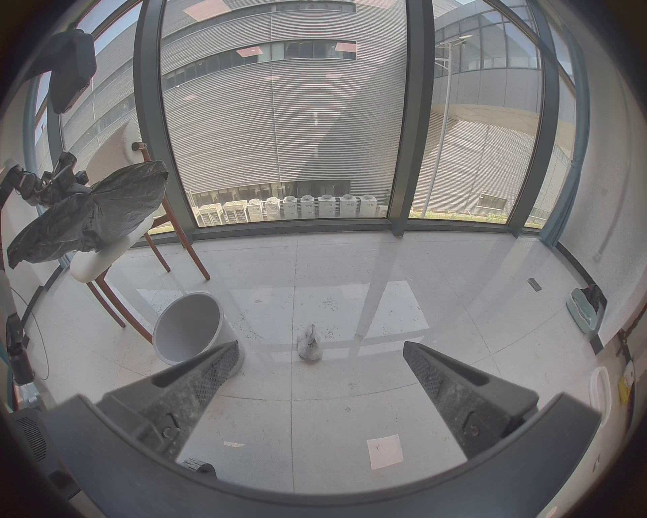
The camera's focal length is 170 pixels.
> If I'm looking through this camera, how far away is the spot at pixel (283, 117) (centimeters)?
76.2 centimeters
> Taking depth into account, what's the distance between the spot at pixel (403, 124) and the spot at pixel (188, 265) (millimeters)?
1523 millimeters
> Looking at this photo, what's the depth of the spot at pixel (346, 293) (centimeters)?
76.3 centimeters
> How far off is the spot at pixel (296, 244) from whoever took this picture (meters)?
1.039 meters
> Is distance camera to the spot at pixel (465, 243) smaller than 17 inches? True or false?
false
